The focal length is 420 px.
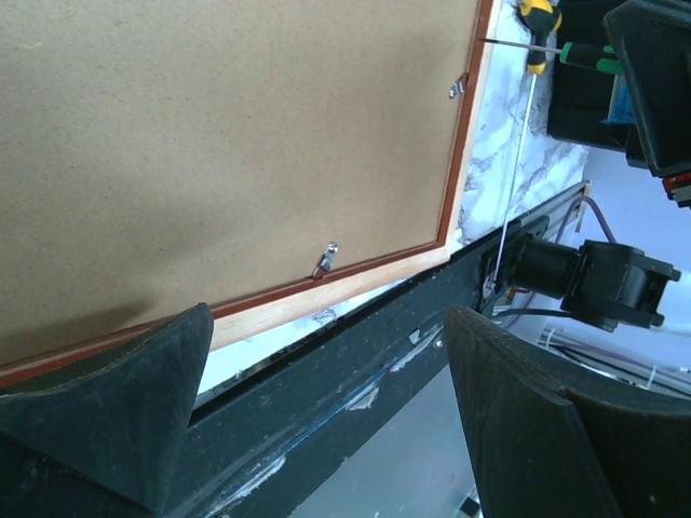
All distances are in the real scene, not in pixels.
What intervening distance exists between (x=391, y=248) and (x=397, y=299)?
0.223 ft

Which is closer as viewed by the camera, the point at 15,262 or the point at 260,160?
the point at 15,262

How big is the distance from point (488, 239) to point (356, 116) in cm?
28.1

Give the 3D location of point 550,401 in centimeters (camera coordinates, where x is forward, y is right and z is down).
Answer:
(7.5, 3.6, 2.5)

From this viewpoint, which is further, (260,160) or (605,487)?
(260,160)

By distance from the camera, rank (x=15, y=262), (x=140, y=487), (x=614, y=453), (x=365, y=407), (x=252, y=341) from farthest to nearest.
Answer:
(x=365, y=407) > (x=252, y=341) > (x=15, y=262) > (x=140, y=487) > (x=614, y=453)

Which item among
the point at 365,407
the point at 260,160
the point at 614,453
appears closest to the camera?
the point at 614,453

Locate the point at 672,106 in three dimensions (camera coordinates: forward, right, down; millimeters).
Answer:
(197, 152, -74)

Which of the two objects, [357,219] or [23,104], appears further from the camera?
[357,219]

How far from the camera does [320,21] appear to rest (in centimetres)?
17.5

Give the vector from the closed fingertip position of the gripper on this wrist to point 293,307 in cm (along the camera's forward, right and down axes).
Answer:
(5.5, -2.0, 0.2)

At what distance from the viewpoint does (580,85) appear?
41.5 cm

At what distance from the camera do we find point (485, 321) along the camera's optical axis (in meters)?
0.123

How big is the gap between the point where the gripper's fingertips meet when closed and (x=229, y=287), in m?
0.056

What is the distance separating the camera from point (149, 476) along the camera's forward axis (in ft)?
0.332

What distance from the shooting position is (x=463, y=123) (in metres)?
0.287

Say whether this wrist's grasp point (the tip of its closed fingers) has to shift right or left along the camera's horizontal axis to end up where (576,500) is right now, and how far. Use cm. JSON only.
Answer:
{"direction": "right", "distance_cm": 4.5}

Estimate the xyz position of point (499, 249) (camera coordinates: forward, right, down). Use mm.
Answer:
(448, 160, -15)

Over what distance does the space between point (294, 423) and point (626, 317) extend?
0.340m

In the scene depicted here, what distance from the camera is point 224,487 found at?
0.766ft

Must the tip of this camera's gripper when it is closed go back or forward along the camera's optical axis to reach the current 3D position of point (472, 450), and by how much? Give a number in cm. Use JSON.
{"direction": "back", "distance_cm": 3.0}

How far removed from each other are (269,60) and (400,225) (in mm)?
136

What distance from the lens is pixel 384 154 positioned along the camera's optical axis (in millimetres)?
238

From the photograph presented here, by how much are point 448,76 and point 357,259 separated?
0.130 meters

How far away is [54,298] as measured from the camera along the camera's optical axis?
0.131 meters

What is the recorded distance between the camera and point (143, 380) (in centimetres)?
9.8

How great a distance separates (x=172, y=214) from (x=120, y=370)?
0.077 m
